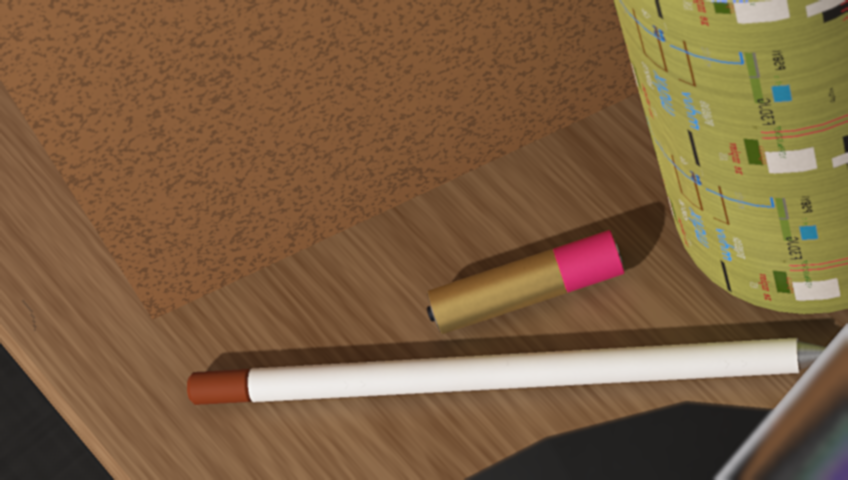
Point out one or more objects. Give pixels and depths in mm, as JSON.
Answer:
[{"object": "pen", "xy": [503, 371], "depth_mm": 629}]

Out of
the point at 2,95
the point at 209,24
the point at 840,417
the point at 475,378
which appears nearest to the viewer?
the point at 840,417

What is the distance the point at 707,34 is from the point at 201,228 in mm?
157

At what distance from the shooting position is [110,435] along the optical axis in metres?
0.650

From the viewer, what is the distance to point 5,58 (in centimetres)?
56.9

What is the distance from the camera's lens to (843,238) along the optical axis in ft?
1.946

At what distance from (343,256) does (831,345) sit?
324 millimetres

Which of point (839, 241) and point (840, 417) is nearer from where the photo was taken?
point (840, 417)

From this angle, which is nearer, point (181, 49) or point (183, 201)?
point (181, 49)

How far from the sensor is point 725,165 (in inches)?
22.54

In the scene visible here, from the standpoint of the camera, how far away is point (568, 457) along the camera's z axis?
14.38 inches

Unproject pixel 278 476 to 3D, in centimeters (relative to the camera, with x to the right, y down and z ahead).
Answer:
(-3.3, 5.3, 63.6)

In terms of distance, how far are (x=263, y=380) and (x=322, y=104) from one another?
2.59 inches

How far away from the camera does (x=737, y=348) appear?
2.030 feet

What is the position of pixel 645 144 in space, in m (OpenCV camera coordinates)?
(0.051, -0.022, 0.658)

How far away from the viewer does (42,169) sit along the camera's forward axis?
2.266ft

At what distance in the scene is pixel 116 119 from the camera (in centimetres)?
59.8

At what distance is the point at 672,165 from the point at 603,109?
74 millimetres
